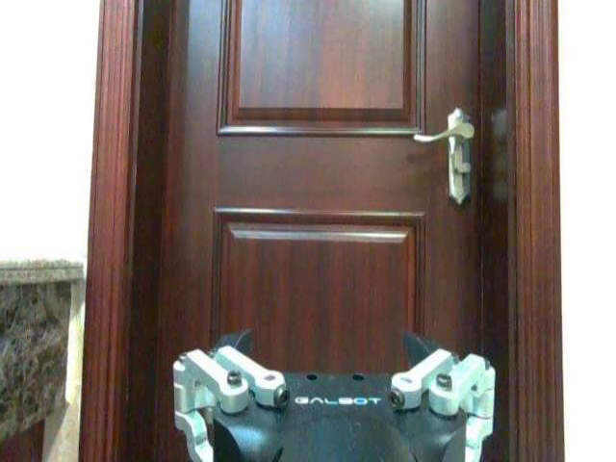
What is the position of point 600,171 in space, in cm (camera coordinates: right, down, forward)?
(49.0, -8.3, 52.7)

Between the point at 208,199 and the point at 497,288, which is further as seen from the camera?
the point at 208,199

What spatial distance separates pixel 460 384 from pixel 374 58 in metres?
0.622

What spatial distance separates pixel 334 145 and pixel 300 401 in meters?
0.562

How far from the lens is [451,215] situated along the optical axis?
628mm

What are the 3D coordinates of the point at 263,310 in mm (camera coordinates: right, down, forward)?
(-101, 114, 641)

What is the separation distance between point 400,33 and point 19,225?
0.785 m

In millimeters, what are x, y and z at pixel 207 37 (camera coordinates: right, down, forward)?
(-230, -327, 677)

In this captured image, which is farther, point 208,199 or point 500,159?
point 208,199

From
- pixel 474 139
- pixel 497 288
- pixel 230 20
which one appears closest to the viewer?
pixel 497 288

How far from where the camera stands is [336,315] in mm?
633

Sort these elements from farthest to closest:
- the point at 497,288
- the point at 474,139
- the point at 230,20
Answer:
the point at 230,20 → the point at 474,139 → the point at 497,288

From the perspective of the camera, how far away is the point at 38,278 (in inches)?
17.94

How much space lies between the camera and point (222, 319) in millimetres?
644

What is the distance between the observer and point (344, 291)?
2.080 feet

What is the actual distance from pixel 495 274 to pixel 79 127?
802 millimetres

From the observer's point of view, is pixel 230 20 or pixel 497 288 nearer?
pixel 497 288

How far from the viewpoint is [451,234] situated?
0.626 metres

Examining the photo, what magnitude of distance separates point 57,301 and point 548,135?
33.47 inches

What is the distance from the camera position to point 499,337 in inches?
21.49

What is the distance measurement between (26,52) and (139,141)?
26.5 centimetres

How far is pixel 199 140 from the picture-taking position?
2.187 feet

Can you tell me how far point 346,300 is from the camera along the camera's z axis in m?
0.633
